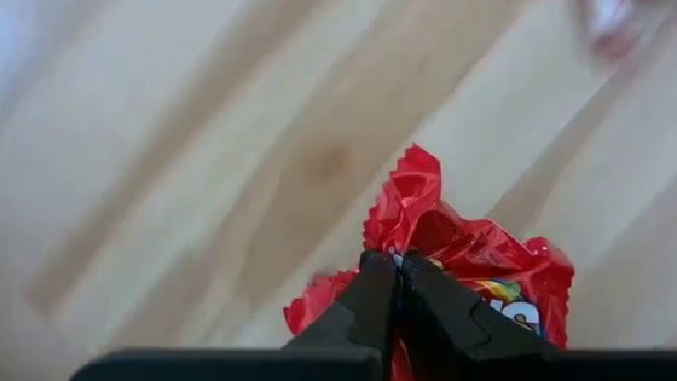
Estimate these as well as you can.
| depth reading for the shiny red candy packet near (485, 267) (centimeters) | 11 |
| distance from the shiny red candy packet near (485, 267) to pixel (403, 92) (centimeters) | 8 |
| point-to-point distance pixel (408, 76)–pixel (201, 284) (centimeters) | 13 |
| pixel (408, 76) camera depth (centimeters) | 16 |
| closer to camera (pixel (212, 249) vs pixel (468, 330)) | pixel (468, 330) |
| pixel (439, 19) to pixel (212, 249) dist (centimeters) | 14 |
